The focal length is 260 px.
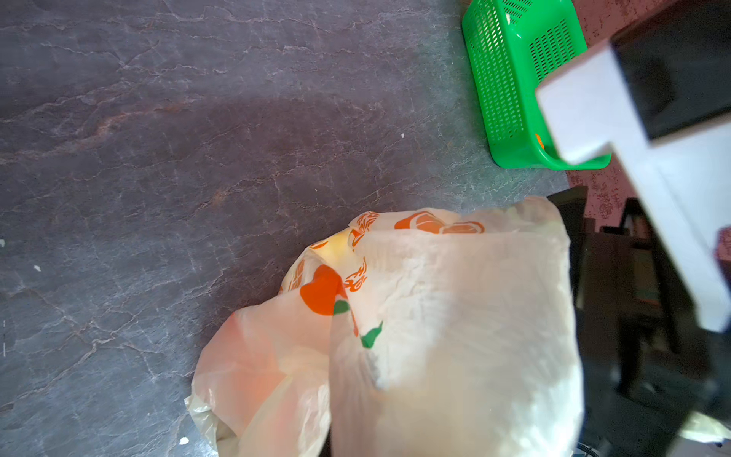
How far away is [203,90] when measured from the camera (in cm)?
28.8

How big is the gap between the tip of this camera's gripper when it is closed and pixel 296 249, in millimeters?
224

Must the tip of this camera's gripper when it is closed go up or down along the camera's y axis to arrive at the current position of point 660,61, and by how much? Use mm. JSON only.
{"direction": "up", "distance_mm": 91}

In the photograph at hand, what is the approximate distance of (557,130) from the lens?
8.6 centimetres

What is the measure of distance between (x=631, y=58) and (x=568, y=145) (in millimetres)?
24

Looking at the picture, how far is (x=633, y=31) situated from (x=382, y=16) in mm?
458

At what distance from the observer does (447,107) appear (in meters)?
0.461

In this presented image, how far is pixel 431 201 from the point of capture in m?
0.406

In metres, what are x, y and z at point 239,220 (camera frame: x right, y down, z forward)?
(-0.135, -0.006, 0.282)

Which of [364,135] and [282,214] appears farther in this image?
[364,135]

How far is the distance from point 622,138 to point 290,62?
365 mm

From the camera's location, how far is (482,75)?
0.476 meters

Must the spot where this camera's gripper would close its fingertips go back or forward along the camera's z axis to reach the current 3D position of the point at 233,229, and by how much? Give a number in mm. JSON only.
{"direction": "forward", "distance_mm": 184}

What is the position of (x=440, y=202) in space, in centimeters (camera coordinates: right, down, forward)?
(12.5, -3.6, 41.4)

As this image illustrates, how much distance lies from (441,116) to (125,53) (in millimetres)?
424

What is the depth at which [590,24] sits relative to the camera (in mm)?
578

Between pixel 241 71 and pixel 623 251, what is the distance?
0.377m

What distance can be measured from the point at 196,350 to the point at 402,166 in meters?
0.330

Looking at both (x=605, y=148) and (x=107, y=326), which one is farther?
(x=107, y=326)

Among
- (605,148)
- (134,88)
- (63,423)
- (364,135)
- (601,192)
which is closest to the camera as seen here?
(605,148)

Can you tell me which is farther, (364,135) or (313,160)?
(364,135)

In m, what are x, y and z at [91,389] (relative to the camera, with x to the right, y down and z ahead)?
(-0.224, 0.125, 0.212)

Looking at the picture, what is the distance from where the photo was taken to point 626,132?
0.076m

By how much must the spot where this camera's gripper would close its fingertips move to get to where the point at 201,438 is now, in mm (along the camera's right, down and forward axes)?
(-147, 132, 142)

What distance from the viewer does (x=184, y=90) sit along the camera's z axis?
280 millimetres

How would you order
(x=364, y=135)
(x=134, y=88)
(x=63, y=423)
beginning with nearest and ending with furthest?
(x=63, y=423), (x=134, y=88), (x=364, y=135)

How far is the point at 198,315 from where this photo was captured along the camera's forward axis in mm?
251
